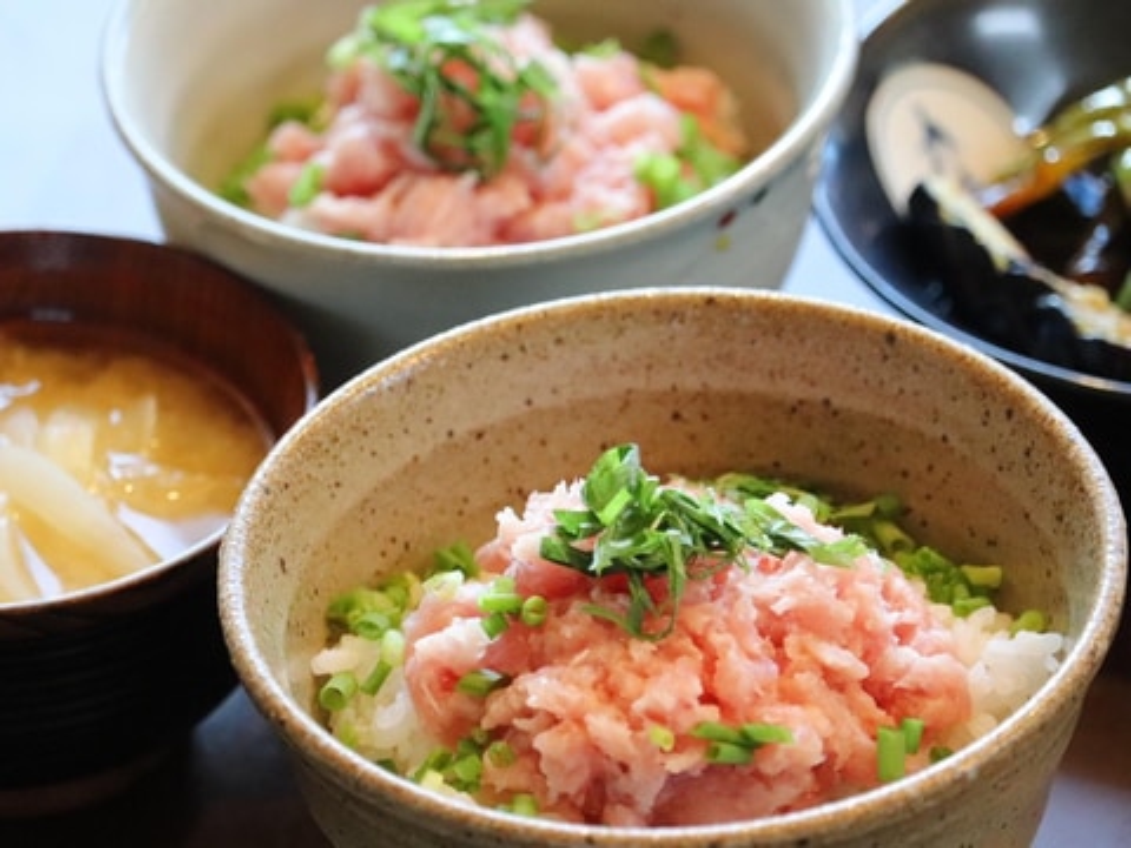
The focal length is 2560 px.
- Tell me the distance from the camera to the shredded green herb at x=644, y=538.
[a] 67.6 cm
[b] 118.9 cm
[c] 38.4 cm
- [c] 38.4 cm
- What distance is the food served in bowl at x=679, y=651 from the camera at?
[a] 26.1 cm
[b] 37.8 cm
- [b] 37.8 cm
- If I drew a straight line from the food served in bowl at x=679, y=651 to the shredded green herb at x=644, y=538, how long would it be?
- 1.8 cm.
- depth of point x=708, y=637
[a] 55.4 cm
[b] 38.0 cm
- [b] 38.0 cm
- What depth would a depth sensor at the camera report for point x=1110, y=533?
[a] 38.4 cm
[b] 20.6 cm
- [a] 38.4 cm
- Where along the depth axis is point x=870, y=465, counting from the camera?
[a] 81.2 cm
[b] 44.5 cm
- [b] 44.5 cm
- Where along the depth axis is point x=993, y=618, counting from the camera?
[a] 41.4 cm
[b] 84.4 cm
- [a] 41.4 cm
